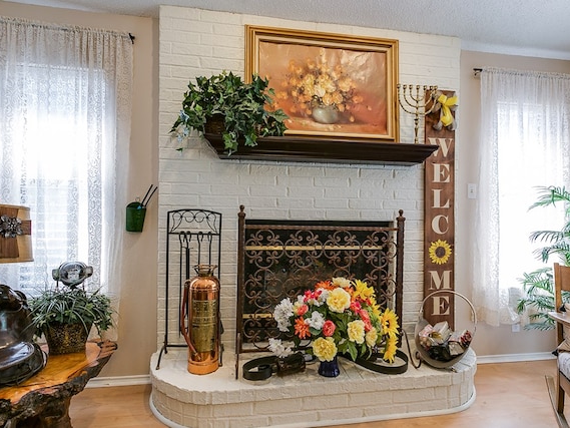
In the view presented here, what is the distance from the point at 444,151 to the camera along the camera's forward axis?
9.06 feet

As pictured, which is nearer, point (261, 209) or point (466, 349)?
point (466, 349)

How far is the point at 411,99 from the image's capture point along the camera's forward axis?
274 cm

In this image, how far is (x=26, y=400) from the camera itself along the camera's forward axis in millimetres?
1512

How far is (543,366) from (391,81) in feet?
8.34

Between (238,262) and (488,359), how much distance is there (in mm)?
2255

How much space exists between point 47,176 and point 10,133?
34 cm

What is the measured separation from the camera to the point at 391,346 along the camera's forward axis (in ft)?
7.03

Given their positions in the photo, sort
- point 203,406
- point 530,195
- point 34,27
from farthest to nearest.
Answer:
point 530,195 > point 34,27 > point 203,406

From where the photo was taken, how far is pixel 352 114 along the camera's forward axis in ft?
8.73

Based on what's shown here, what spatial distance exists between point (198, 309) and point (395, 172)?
1.67 metres

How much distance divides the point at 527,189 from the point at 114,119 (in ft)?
10.4

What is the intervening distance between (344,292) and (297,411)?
703 millimetres

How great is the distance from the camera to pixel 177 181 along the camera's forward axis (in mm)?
2496

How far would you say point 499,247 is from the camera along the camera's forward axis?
292 cm

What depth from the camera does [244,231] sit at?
233 cm

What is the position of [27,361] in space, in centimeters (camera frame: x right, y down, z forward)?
(-113, 65, 166)

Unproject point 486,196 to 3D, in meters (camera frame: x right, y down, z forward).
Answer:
(1.59, -0.13, 2.91)

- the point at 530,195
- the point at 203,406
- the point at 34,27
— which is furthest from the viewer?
the point at 530,195

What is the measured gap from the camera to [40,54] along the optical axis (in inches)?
95.6

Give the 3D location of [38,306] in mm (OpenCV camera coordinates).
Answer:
(-1275, 477, 1951)

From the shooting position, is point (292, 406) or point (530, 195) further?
point (530, 195)

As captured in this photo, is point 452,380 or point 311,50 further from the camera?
point 311,50
